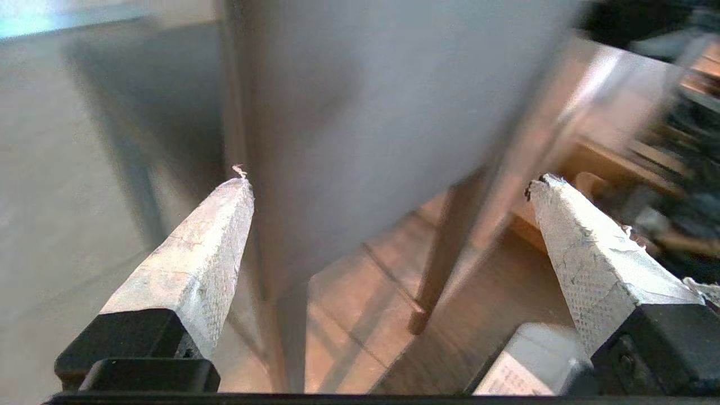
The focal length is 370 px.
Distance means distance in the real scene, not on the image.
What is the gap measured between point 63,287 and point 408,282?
0.838 metres

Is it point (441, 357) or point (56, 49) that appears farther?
point (56, 49)

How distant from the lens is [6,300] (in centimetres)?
80.4

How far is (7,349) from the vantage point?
2.421 feet

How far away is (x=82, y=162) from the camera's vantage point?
3.673ft

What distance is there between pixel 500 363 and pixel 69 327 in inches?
34.76

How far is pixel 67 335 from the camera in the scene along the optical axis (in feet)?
2.535

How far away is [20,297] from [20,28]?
123.2 centimetres

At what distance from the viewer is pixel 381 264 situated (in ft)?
3.358

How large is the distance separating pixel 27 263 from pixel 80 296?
0.176 meters

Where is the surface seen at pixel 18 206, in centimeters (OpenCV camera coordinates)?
(-93.0, -0.2, 97.6)

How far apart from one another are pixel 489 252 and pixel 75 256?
1128 mm

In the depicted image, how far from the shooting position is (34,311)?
31.40 inches

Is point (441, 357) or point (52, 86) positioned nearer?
point (441, 357)

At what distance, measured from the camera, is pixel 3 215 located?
95.1 centimetres

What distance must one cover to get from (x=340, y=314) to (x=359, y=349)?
9.7 cm

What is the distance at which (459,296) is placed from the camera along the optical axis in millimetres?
986

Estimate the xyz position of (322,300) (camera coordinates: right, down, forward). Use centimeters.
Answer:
(-9.9, 23.3, 92.0)

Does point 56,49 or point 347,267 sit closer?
point 347,267

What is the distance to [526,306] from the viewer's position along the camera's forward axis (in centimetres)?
99.8

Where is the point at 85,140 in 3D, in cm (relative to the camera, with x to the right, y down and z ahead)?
(-91.0, -21.9, 118.7)
